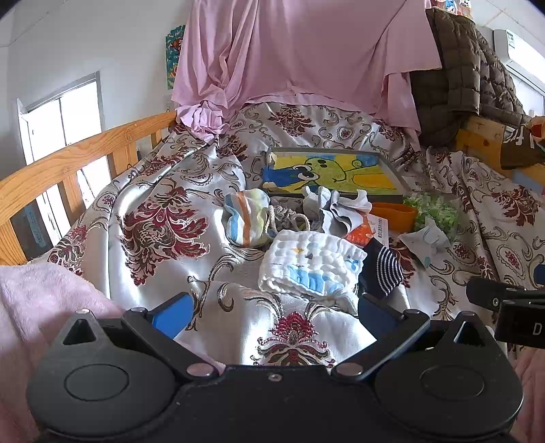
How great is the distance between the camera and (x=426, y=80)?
0.737 m

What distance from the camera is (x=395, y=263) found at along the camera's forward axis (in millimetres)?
325

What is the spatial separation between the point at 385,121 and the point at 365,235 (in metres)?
0.745

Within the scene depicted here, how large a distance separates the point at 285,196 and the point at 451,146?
76.6 cm

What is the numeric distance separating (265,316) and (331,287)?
3.22 inches

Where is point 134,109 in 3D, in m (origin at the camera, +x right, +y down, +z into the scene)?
(-0.805, -0.721, 1.163)

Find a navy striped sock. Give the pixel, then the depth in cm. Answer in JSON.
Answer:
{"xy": [383, 269], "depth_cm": 32.6}

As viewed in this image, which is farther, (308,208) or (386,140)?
(386,140)

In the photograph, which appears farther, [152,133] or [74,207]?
[152,133]

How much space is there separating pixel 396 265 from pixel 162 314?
1.011 ft

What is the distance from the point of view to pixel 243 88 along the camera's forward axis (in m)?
1.029

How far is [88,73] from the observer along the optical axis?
1003mm

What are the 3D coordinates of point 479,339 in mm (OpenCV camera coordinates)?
(76, 38, 66)

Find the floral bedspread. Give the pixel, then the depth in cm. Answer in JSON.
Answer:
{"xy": [146, 218], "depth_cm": 35.0}

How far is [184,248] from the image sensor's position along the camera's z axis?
332 mm

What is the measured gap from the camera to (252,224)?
0.386 m

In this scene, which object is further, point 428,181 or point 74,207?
point 428,181

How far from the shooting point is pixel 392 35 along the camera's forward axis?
78.6cm

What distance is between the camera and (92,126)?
1.191m
